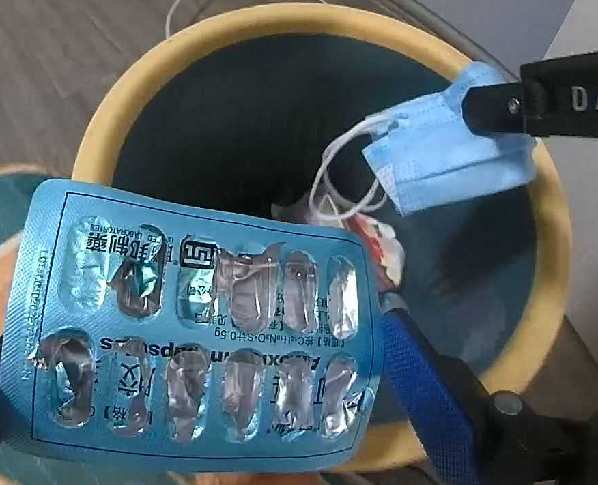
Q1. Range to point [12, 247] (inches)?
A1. 7.3

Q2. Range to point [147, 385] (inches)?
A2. 3.4

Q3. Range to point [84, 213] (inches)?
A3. 3.5

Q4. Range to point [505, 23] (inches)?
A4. 18.2

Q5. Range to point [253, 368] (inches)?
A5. 3.8

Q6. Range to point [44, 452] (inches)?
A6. 2.9

